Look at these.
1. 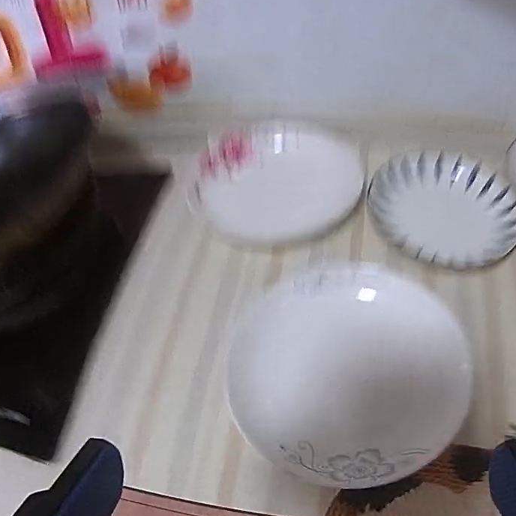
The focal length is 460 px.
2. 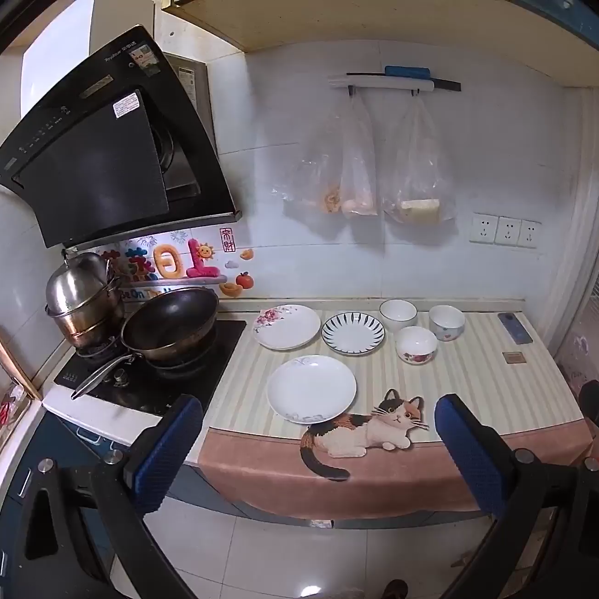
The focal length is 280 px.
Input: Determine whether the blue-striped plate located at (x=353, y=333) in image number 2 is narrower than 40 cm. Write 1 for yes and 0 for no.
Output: 1
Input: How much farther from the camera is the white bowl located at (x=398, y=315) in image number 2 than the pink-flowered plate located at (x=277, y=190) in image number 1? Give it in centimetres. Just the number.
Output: 27.6
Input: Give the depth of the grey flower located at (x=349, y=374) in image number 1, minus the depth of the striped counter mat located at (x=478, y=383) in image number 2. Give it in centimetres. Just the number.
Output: -23.1
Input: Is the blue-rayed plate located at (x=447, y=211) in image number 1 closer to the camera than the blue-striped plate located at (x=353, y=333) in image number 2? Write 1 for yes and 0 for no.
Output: 1
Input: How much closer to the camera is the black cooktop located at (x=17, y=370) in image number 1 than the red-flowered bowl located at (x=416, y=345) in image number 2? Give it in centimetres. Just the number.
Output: 30.6
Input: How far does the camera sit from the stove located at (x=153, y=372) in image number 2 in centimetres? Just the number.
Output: 74.0
